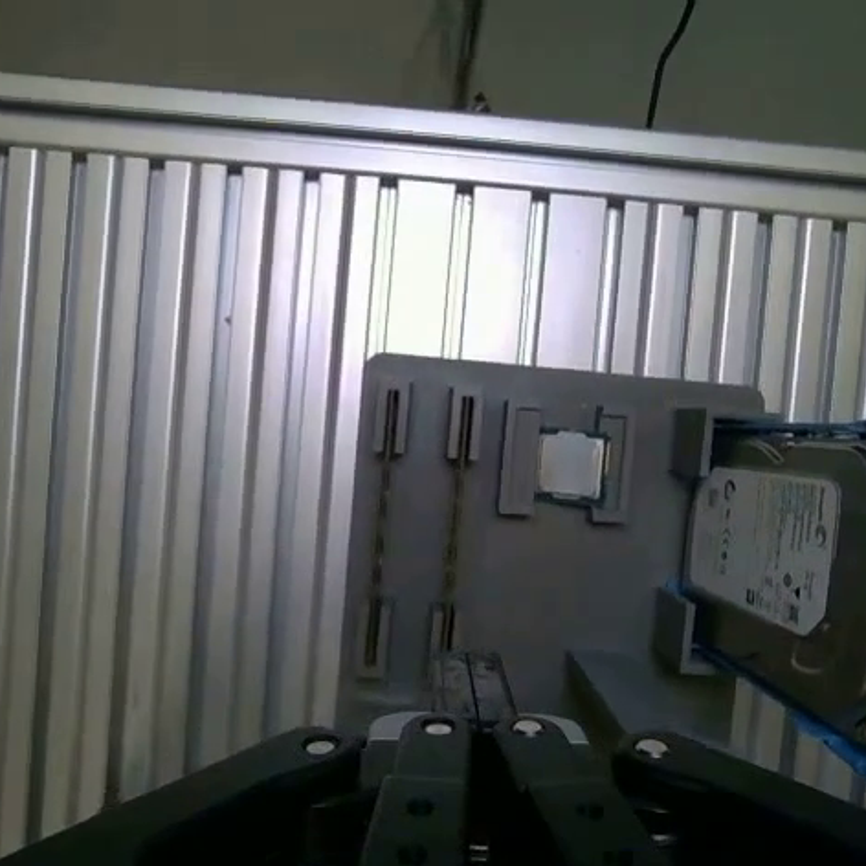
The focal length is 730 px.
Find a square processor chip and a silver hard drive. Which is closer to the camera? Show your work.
Square processor chip: pixel (569, 465), depth ~ 36.1 cm
Silver hard drive: pixel (789, 571), depth ~ 27.6 cm
Comparison: 27.6 < 36.1
Closer to the camera: silver hard drive
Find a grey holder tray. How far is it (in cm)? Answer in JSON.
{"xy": [560, 608], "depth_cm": 37.2}
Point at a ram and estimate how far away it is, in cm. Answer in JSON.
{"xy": [454, 532], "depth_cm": 36.7}
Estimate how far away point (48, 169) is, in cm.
36.8
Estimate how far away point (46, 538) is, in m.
0.38
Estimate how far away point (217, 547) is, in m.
0.38
